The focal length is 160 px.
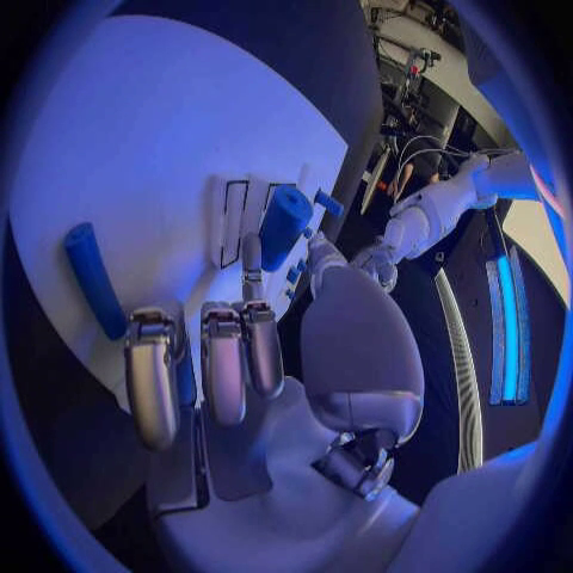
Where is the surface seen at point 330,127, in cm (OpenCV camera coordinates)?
(6.4, -17.1, 17.0)

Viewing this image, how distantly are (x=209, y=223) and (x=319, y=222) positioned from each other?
271 mm

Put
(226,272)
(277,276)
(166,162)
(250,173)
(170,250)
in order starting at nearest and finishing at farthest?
(166,162), (170,250), (250,173), (226,272), (277,276)

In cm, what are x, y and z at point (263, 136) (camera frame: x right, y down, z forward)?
(-1.5, -9.3, 10.4)

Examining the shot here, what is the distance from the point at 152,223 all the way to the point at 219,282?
0.275 ft

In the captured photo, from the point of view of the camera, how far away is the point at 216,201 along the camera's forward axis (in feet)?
0.336

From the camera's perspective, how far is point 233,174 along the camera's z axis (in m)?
0.103

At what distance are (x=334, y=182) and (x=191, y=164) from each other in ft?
0.968

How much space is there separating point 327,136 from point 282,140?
101mm

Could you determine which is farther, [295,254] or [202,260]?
[295,254]

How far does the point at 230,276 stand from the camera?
162 millimetres

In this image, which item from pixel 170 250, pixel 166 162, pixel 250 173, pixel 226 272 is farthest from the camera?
pixel 226 272

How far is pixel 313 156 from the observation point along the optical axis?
0.579 ft

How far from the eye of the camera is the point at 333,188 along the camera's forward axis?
1.012 ft

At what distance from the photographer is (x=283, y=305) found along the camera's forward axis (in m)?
0.403

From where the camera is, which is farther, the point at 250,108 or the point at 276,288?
the point at 276,288

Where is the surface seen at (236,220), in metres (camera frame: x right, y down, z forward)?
(-0.034, -0.040, 0.115)

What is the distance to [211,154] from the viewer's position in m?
0.081

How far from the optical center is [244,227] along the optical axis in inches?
4.91

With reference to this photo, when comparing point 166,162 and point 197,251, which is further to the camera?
point 197,251

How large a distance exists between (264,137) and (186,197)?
2.79 inches

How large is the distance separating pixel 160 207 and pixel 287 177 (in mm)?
126

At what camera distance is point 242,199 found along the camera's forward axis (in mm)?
108
